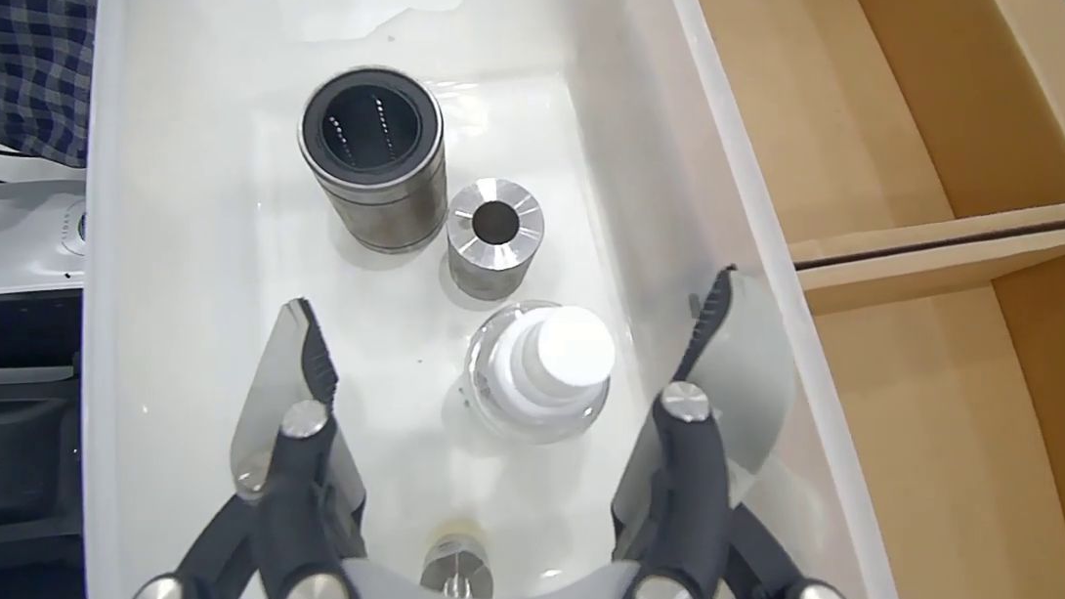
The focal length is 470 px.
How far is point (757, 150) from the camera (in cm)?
25.2
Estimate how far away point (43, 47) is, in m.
0.32
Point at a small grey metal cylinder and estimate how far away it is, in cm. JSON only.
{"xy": [494, 224], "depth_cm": 18.3}
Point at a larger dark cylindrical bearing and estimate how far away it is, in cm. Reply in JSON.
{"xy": [373, 131], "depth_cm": 18.8}
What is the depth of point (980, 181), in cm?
23.6
